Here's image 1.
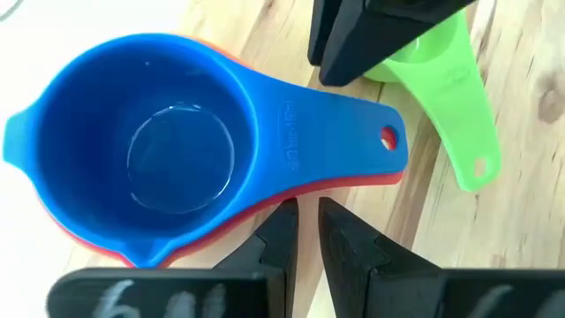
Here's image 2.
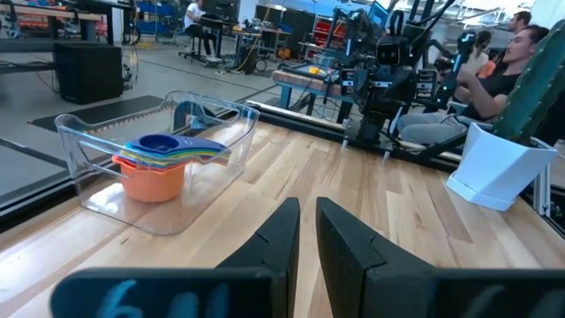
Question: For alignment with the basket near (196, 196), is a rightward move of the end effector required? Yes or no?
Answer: no

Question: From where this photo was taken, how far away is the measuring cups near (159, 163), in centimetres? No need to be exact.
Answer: 35 centimeters

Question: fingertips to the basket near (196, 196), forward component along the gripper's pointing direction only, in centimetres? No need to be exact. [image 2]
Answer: 28 centimeters

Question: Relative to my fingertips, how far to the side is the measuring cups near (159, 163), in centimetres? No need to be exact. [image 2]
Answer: 16 centimeters to the left

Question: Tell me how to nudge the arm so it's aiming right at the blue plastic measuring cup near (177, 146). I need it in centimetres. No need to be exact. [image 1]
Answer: 6 centimeters to the left and 2 centimeters up

